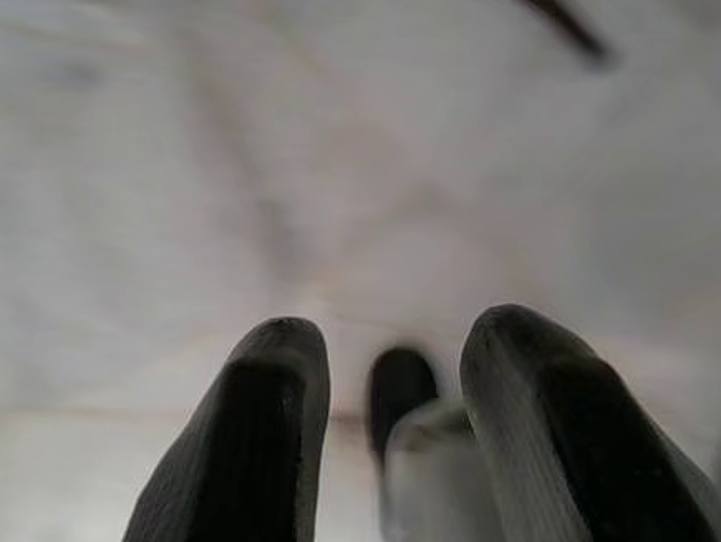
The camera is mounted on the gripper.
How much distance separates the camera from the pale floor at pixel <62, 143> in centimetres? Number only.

80.9

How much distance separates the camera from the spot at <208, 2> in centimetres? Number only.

81.3

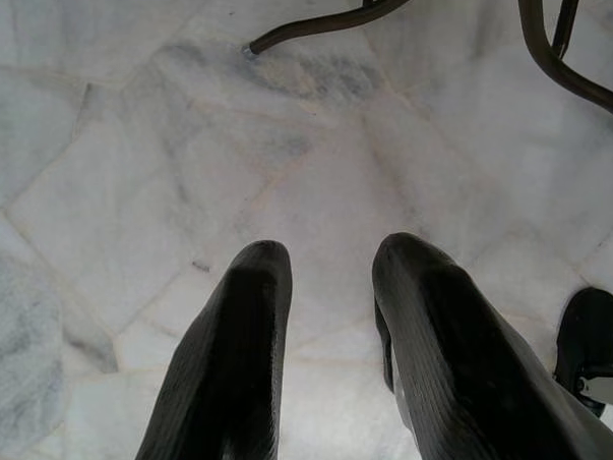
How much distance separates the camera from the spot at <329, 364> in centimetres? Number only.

65.3

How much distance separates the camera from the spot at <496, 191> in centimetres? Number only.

65.1

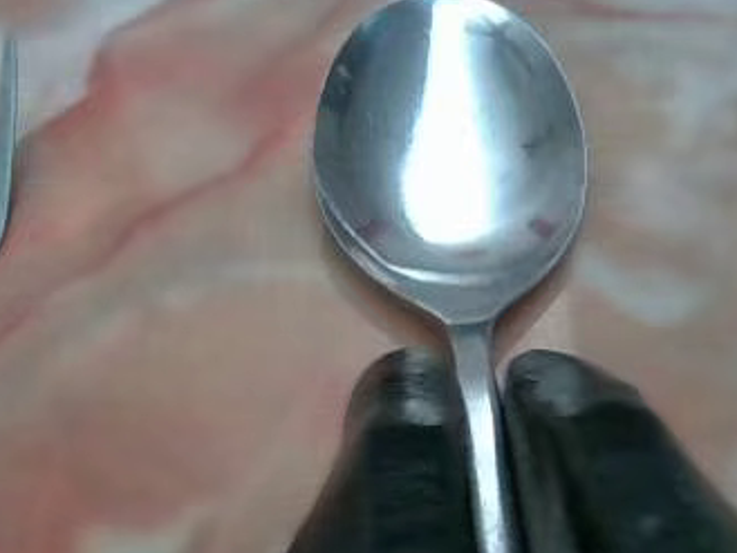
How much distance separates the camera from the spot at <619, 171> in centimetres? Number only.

13.5

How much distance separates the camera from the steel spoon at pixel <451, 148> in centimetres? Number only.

13.5

